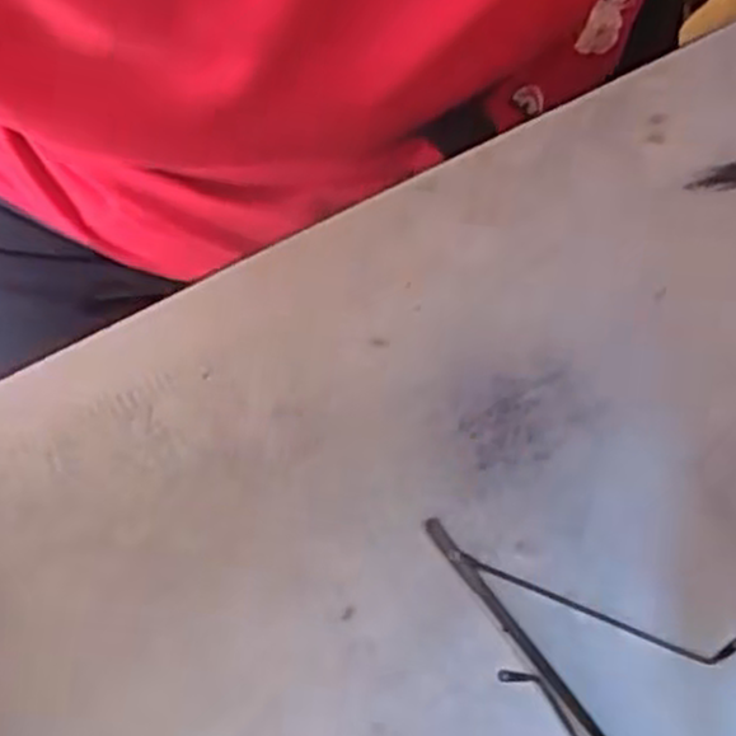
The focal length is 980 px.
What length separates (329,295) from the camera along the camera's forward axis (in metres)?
0.31

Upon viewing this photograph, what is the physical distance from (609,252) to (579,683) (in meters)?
0.13

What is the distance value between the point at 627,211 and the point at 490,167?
4.5 centimetres

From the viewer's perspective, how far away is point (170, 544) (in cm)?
29.4

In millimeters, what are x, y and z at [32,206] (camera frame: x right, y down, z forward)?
(-142, -69, 409)

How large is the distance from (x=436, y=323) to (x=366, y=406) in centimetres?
3.4

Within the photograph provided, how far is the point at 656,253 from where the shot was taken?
0.31 meters

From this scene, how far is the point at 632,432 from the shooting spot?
0.30 metres

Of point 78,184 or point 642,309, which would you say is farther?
point 78,184

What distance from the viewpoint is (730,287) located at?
1.003ft

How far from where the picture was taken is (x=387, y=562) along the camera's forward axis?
294mm

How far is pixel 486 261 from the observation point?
1.010ft

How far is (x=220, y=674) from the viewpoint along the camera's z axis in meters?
0.29

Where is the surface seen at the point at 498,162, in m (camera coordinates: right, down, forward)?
(0.041, -0.066, 0.312)

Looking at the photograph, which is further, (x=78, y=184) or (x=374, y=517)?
(x=78, y=184)

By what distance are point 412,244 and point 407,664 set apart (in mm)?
125

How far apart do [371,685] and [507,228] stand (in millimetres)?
143

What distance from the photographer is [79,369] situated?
299mm

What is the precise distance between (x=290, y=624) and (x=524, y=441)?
0.09 m

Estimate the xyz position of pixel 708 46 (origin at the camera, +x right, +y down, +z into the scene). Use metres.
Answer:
(0.112, -0.106, 0.322)
